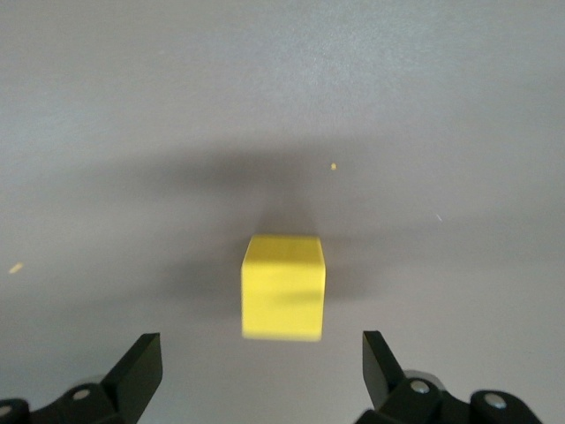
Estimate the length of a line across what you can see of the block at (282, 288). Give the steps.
Actual span ≈ 5.0 cm
Edges: (241, 288), (325, 288)
Apparent span = 325 − 241 = 84 px
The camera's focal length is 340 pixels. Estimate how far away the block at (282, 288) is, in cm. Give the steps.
Distance from the camera = focal length × actual span / apparent span = 340 × 5.0 / 84 = 20.2 cm
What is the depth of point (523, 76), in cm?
21.2
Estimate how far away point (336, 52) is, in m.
0.211
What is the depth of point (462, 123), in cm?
22.1
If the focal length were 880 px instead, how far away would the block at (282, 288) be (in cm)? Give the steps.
Distance from the camera = focal length × actual span / apparent span = 880 × 5.0 / 84 = 52.4 cm
